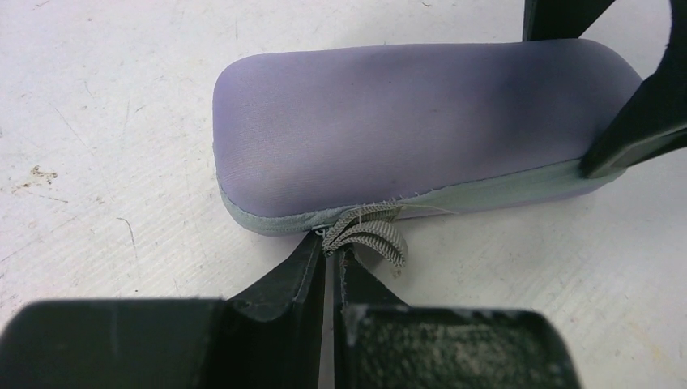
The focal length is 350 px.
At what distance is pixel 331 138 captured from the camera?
0.391 feet

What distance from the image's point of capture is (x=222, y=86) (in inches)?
5.37

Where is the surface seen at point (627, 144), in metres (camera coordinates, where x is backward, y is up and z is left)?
(-0.113, 0.018, -0.093)

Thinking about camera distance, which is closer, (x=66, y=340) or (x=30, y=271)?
(x=66, y=340)

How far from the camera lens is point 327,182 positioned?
0.397ft

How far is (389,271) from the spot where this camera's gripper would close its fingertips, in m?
0.030

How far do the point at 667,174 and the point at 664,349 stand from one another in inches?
3.52

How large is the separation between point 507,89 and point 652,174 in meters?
0.112

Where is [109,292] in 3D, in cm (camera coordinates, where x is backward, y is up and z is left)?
(-15.0, -4.1, 10.0)

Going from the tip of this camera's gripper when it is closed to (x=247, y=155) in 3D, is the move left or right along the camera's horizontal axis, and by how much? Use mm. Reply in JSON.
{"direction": "left", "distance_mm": 27}

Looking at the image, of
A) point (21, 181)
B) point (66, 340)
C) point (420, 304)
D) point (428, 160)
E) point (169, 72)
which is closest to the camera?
point (66, 340)

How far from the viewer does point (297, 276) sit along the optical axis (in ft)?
0.302

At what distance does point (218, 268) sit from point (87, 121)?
122 millimetres

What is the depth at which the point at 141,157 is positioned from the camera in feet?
0.604

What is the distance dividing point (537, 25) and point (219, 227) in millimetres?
165

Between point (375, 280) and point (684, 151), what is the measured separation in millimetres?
200

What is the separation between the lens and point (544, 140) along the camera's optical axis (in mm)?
129

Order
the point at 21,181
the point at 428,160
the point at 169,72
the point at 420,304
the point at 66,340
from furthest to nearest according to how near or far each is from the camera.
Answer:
1. the point at 169,72
2. the point at 21,181
3. the point at 420,304
4. the point at 428,160
5. the point at 66,340

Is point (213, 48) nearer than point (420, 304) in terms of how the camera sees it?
No

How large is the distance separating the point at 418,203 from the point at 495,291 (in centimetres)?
5.7

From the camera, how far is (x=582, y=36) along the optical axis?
0.739 ft

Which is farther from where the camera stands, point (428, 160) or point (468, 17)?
point (468, 17)

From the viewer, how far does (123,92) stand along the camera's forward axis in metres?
0.206

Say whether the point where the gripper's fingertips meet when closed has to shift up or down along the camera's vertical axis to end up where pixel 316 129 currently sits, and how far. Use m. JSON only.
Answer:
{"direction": "up", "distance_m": 0.041}

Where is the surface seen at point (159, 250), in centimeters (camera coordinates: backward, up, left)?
(-16.0, -2.4, 8.4)

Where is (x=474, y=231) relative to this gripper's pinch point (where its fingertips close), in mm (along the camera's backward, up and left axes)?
(-13, 2, -67)

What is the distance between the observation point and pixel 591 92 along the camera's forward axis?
13.4cm
